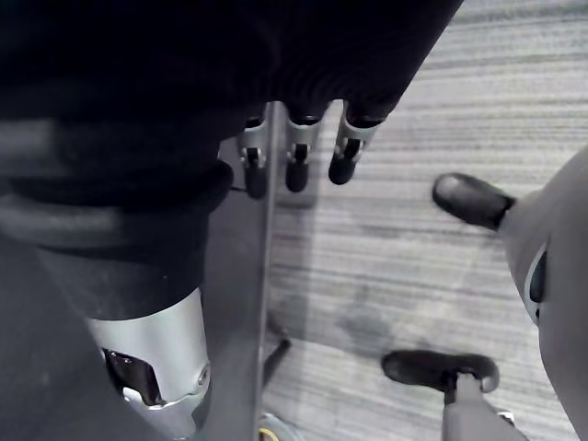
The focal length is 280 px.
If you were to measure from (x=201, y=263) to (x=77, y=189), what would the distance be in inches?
1.23

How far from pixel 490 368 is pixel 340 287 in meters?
0.30

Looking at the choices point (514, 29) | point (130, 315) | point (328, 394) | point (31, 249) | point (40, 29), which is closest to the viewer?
point (40, 29)

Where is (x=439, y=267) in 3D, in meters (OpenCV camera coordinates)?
(0.272, 0.088, 0.525)

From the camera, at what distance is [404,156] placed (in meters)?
0.54

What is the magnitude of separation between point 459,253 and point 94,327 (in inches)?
22.50

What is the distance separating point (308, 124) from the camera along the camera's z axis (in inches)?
4.35

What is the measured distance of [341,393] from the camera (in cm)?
59.9

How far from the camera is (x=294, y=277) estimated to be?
0.64 m

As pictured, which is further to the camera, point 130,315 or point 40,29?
point 130,315

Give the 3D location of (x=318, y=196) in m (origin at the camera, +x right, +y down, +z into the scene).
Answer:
(0.053, -0.053, 0.607)

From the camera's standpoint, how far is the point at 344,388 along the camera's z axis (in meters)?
0.60

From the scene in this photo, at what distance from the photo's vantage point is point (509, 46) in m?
0.48

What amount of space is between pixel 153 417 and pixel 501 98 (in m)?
0.63

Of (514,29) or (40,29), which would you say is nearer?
(40,29)

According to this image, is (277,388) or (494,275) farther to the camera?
(277,388)

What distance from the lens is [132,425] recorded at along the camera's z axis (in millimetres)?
189

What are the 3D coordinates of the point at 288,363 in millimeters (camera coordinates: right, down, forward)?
(-14, 338, 646)

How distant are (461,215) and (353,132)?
0.46 meters

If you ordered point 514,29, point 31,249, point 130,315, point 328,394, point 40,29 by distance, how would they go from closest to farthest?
point 40,29
point 130,315
point 31,249
point 514,29
point 328,394

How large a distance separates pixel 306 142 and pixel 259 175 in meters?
0.04

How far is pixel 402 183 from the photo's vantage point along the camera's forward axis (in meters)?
0.54

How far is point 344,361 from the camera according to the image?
0.59m
